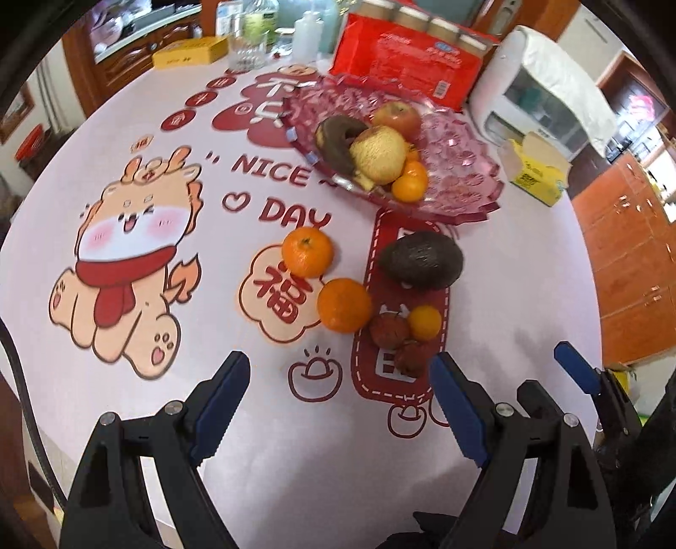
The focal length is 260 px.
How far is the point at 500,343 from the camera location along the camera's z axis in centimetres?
25.3

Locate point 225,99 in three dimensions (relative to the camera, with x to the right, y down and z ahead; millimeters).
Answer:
(-181, -306, 314)

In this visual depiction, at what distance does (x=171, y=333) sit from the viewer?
19.2 centimetres

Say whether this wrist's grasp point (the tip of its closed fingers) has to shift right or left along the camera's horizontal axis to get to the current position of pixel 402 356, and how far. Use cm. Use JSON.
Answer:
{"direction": "right", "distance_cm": 5.6}

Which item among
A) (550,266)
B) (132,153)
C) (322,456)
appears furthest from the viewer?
(550,266)

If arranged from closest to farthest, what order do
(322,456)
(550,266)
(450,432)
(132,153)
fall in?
(322,456) < (450,432) < (132,153) < (550,266)

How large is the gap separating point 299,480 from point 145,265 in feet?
0.798

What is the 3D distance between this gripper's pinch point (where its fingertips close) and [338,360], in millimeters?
89

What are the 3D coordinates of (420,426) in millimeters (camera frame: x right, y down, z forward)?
(77, 129, 206)

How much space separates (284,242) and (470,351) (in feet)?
0.701

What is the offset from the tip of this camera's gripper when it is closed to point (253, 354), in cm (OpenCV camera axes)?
(-6.8, 2.1, 7.2)

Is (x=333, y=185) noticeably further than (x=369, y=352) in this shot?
Yes

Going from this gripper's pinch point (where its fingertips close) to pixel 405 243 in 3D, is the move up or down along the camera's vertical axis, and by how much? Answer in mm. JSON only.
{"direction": "up", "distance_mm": 73}

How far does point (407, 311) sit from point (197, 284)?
199 millimetres

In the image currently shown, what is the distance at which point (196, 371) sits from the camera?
18.6 centimetres

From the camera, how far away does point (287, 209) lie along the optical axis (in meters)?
0.257

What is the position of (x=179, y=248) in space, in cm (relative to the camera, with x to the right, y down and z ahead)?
(-15.3, -3.8, 21.9)

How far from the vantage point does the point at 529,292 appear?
0.954ft

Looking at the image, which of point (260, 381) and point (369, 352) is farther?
point (369, 352)

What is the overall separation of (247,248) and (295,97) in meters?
0.182

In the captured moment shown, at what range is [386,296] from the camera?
0.245m

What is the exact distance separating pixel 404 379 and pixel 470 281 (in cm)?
13.9

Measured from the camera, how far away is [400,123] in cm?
27.3

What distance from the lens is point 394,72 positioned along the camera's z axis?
35.8 centimetres

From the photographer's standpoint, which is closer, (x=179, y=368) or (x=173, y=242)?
(x=179, y=368)

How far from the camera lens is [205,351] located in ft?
0.637

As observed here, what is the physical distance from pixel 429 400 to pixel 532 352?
0.174 m
